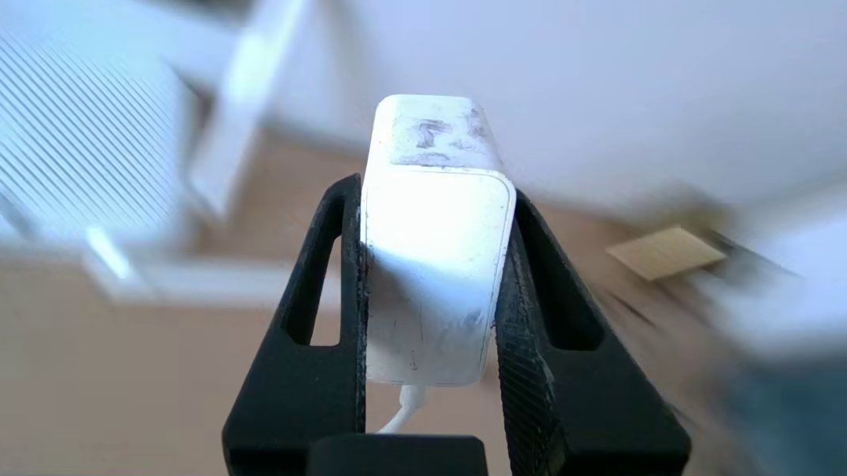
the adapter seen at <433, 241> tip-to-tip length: 70 millimeters
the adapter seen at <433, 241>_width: 28 millimeters
